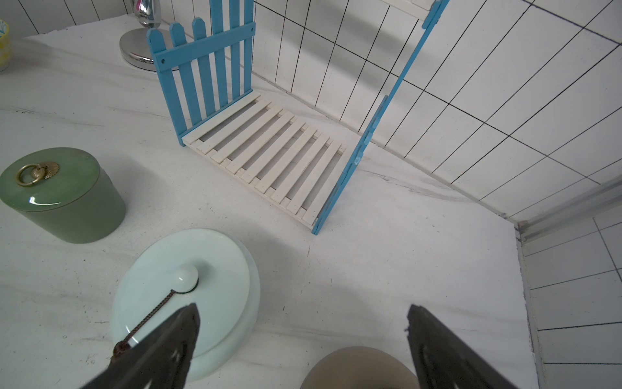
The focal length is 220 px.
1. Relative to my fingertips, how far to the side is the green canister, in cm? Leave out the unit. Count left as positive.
25.8
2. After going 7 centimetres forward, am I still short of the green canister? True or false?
True.
